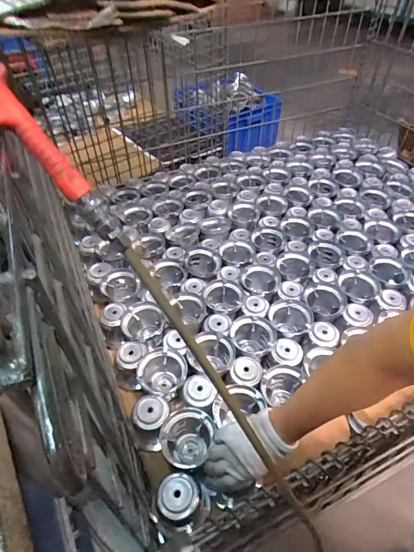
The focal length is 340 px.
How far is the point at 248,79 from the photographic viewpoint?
5.268 ft

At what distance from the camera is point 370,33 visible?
3.503 feet

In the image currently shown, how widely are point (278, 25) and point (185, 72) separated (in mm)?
318

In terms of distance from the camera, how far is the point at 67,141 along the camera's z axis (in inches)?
42.49

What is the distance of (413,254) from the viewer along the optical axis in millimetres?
826

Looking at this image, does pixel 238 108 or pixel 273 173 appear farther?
pixel 238 108

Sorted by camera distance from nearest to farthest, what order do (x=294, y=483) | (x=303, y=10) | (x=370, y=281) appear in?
(x=294, y=483)
(x=370, y=281)
(x=303, y=10)

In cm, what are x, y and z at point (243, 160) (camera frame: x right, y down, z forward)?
(12.2, -38.5, 113.9)

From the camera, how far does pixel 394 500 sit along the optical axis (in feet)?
2.59

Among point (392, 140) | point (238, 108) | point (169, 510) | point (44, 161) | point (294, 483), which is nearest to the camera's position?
point (44, 161)

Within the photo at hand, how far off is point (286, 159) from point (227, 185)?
0.847ft

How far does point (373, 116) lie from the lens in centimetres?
133.0

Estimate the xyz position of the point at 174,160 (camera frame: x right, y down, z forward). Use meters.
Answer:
(-0.137, -0.484, 1.427)

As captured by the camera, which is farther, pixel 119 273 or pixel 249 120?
pixel 249 120

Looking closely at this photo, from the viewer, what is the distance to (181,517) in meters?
0.49

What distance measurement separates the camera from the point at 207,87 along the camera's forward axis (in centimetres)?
148.1

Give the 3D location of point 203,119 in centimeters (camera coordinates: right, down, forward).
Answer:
(-1.6, -64.8, 141.8)

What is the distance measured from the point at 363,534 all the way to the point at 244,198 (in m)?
0.86

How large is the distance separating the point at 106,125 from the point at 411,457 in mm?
1195

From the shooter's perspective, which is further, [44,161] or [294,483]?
[294,483]

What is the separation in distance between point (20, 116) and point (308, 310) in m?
0.63

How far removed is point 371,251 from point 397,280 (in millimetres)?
91

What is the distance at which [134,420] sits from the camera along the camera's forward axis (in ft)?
1.95
